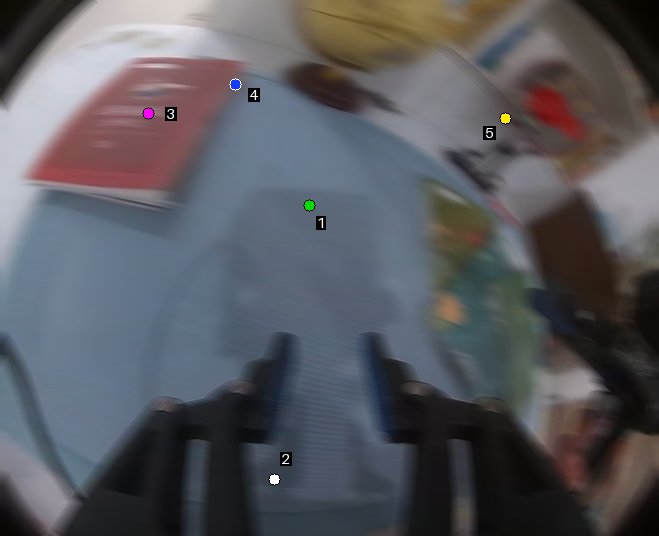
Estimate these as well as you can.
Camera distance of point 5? Around 36.7 centimeters.
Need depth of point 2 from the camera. Around 13.1 centimeters.
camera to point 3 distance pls Around 15.2 centimeters.
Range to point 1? Around 22.0 centimeters.
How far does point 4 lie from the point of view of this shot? Around 23.6 centimeters.
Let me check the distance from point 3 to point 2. Around 31.7 centimeters.
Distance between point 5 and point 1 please Around 51.0 centimeters.
